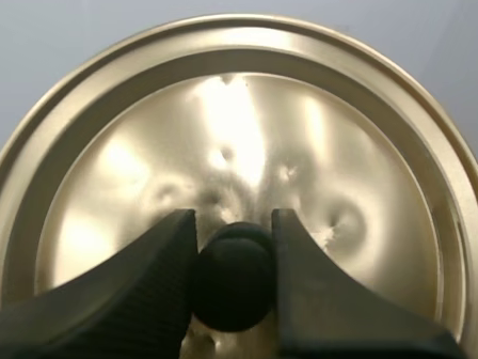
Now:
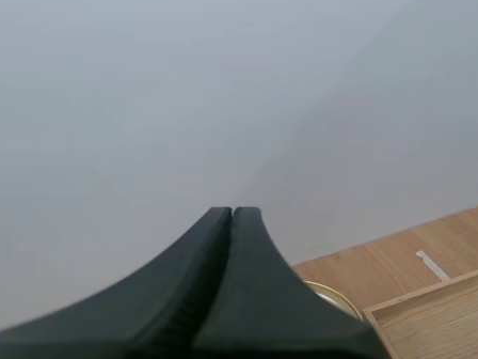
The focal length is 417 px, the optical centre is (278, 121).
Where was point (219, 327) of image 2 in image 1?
on the gripper
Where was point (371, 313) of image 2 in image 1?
out of view
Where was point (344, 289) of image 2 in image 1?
out of view
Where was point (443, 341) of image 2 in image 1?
out of view
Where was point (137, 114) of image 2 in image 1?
hidden
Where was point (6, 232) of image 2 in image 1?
out of view
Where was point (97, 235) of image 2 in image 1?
out of view
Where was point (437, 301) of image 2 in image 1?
out of view
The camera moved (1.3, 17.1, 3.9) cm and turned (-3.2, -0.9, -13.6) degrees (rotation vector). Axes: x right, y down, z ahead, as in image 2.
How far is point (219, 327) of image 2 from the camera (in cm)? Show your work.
Match in image 1: it moves with the camera, so can't triangulate
Depth: about 5.7 cm
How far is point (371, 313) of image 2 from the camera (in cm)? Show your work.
Match in image 1: out of view, so can't triangulate
Depth: about 48.3 cm
